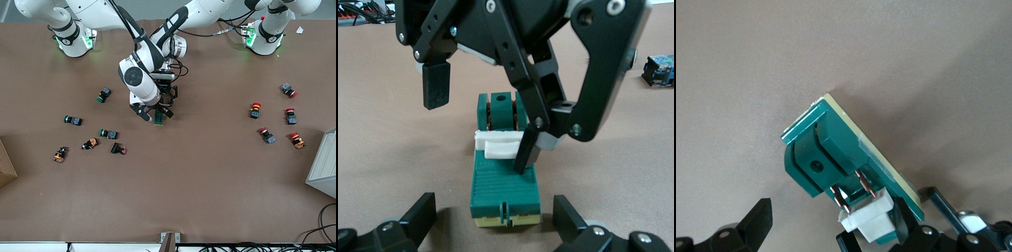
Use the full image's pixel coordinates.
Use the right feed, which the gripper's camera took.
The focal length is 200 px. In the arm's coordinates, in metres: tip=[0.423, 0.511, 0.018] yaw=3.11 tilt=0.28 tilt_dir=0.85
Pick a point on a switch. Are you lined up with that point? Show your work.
Switch: at (833, 152)
Where the gripper would land: (836, 186)
Gap right in the image: about 0.009 m
Gap up in the image: about 0.057 m
Image right, in the arm's axes = (cos(yaw), sin(yaw)) = (cos(3.11), sin(3.11)) = (-1.000, 0.032)
Image up, in the arm's axes = (-sin(yaw), cos(yaw)) = (-0.032, -1.000)
Move = gap right * image right + gap up * image up = 0.009 * (-1.000, 0.032) + 0.057 * (-0.032, -1.000) = (-0.011, -0.057) m
Target = tip + move = (0.423, 0.511) + (-0.011, -0.057) = (0.412, 0.454) m
Distance to move = sqrt((-0.011)^2 + (-0.057)^2) = 0.058 m
Lined up (within 0.02 m)? 0.058 >= 0.02, so no
